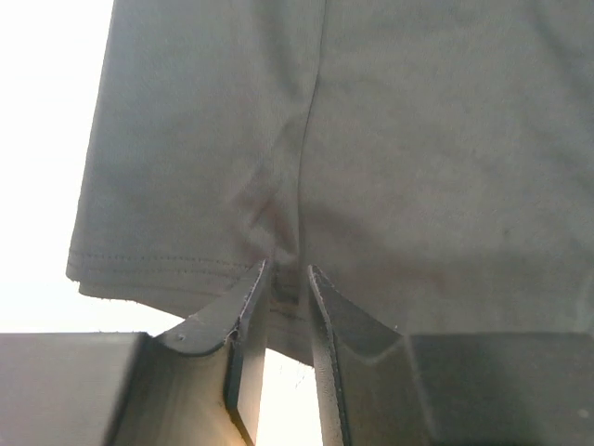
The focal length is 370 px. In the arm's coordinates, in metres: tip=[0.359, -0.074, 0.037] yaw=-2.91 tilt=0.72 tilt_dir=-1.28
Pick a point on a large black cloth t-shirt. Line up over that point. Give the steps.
Large black cloth t-shirt: at (396, 144)
Going straight down, the gripper lands at: (289, 258)
Gap right in the picture ≈ 0.047 m
Gap up in the picture ≈ 0.052 m
Picture right, in the arm's axes = (cos(yaw), sin(yaw)) = (cos(-2.91), sin(-2.91)) = (-0.973, -0.230)
Picture up, in the arm's axes = (-sin(yaw), cos(yaw)) = (0.230, -0.973)
Move = gap right × picture right + gap up × picture up = 0.047 × (-0.973, -0.230) + 0.052 × (0.230, -0.973) = (-0.034, -0.061) m
Target = tip + move = (0.359, -0.074) + (-0.034, -0.061) = (0.325, -0.135) m
Length of the move = √((-0.034)² + (-0.061)²) = 0.070 m
Lined up before the move (within 0.02 m)? 0.070 ≥ 0.02, so no
